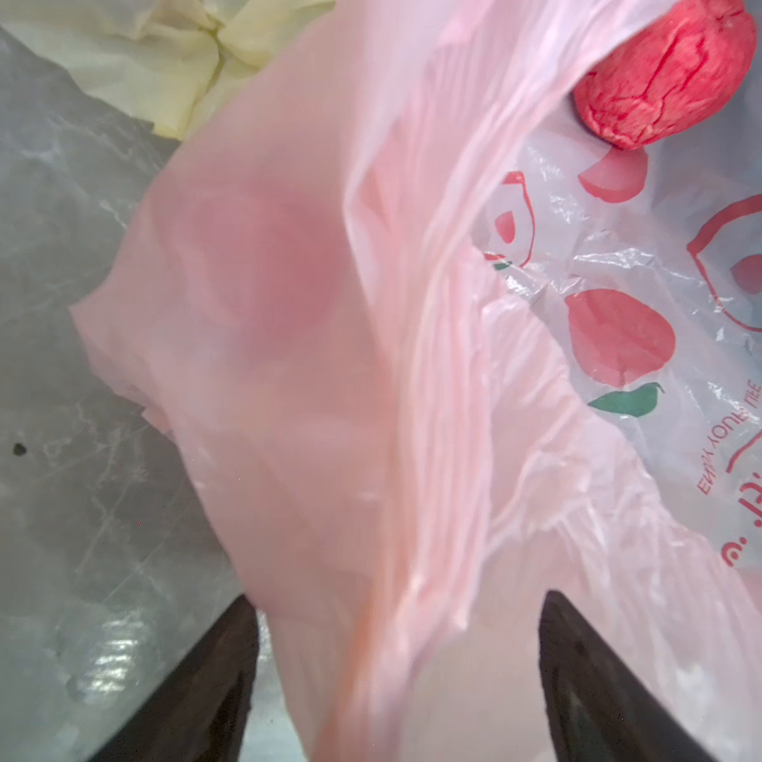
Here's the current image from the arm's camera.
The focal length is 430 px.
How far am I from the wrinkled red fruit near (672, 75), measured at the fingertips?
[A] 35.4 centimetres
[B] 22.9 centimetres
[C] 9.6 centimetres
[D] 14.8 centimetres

B

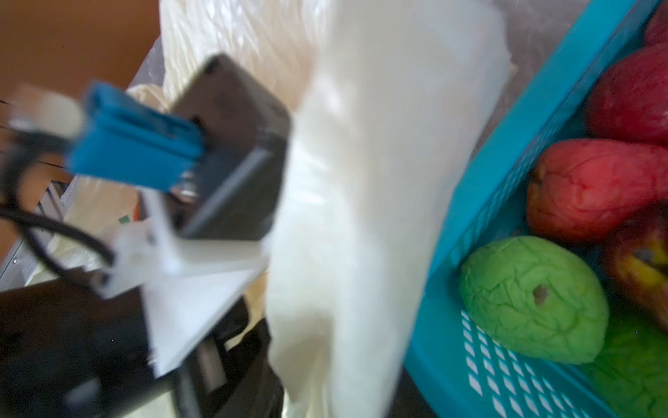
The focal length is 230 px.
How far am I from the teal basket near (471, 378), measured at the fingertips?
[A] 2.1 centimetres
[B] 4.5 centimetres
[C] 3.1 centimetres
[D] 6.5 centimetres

D

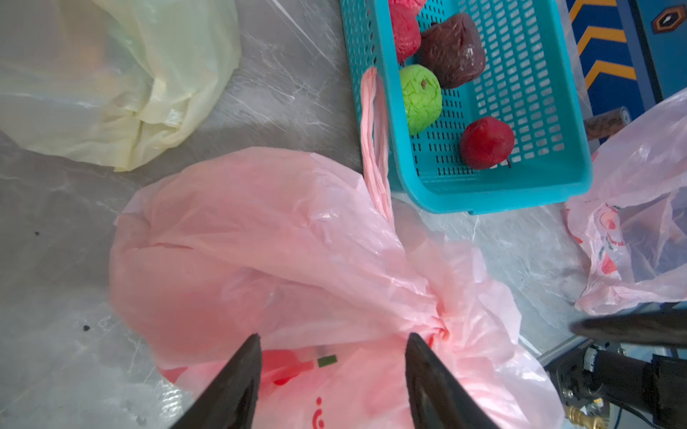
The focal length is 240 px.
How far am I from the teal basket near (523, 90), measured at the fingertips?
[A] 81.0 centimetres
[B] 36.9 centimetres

B

